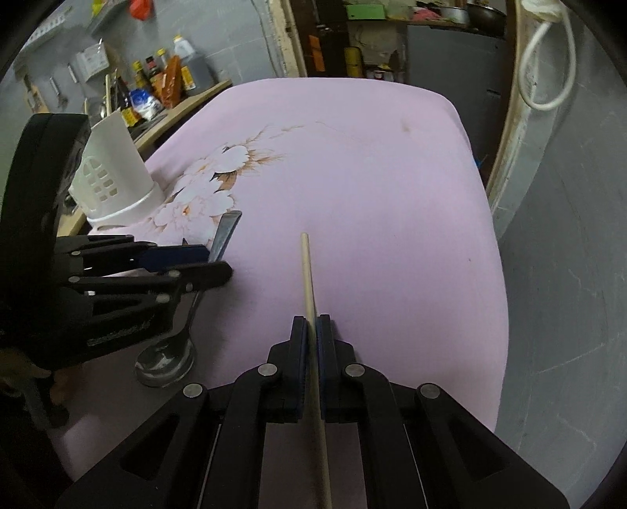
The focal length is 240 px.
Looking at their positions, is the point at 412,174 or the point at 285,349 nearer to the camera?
the point at 285,349

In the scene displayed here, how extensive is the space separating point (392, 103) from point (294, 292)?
0.286 m

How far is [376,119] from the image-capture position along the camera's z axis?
23.8 centimetres

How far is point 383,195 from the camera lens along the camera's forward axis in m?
0.167

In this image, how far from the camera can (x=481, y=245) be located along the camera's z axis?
0.129 m

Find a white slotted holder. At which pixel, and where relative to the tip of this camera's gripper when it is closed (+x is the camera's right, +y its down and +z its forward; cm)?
[118,176], offset (-21.1, -12.9, 5.8)

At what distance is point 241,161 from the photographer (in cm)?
23.7

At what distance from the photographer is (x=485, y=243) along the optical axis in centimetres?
13.0

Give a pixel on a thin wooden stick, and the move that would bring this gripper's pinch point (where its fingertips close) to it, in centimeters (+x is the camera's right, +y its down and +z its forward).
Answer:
[307,270], offset (-0.3, -3.1, 1.7)

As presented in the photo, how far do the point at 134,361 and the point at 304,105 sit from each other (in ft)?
1.177

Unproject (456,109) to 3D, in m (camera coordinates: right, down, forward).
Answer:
(0.640, -0.670, 0.755)

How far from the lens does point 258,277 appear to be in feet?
0.495

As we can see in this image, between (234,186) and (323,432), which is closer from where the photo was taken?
(323,432)

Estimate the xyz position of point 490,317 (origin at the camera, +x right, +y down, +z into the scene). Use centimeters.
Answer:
(10.1, 3.1, 10.5)

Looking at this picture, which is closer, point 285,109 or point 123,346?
point 123,346

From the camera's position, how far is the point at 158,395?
11.5 cm

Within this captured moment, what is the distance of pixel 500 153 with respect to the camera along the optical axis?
570 millimetres

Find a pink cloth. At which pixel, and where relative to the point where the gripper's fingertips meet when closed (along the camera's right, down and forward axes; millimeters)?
(372, 165), offset (52, -119, 60)

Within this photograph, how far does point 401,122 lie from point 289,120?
13.9 centimetres

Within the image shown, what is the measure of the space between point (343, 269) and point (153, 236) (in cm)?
18.6
